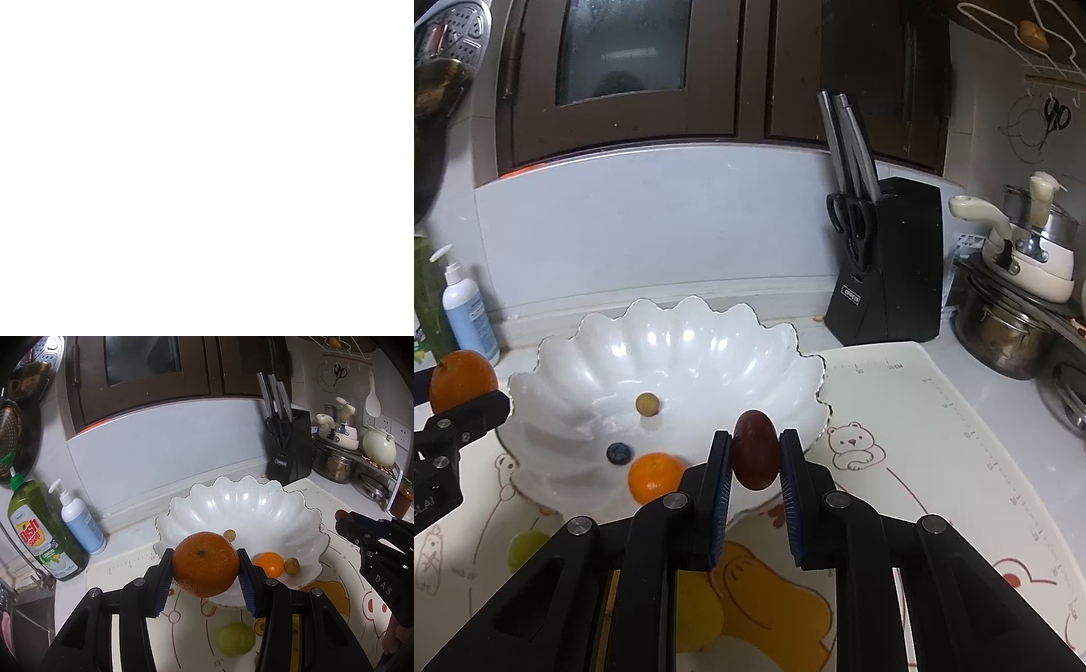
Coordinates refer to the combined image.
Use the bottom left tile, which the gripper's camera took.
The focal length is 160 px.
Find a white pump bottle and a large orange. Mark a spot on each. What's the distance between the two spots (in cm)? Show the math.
White pump bottle: at (80, 522), depth ≈ 24.1 cm
Large orange: at (206, 564), depth ≈ 8.9 cm
Offset across the image ≈ 24.4 cm
Depth offset = 24.1 - 8.9 = 15.2 cm
Total distance = √(offset across the image² + depth offset²) = √(24.4² + 15.2²) = 28.7 cm
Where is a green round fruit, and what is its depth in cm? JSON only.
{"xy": [236, 639], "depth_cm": 13.2}
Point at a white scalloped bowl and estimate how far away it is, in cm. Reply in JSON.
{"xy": [259, 502], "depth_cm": 33.7}
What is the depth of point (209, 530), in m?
0.319
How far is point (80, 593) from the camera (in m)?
0.216
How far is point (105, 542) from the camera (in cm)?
31.8
